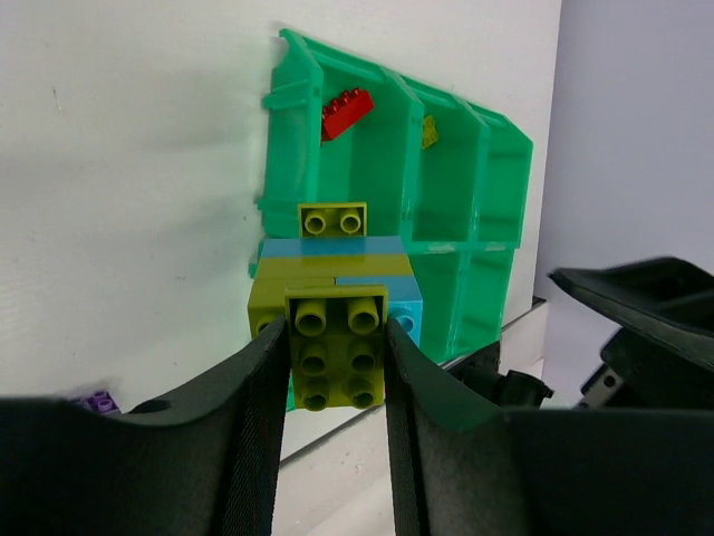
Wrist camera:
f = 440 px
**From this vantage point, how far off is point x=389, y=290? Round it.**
roughly 16 cm

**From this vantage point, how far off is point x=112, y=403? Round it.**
roughly 34 cm

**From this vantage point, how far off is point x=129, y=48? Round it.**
roughly 31 cm

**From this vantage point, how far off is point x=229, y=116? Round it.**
roughly 37 cm

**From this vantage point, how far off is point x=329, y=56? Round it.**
roughly 38 cm

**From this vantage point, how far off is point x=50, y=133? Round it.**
roughly 29 cm

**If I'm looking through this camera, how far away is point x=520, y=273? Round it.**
roughly 80 cm

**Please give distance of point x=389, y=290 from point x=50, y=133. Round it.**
roughly 27 cm

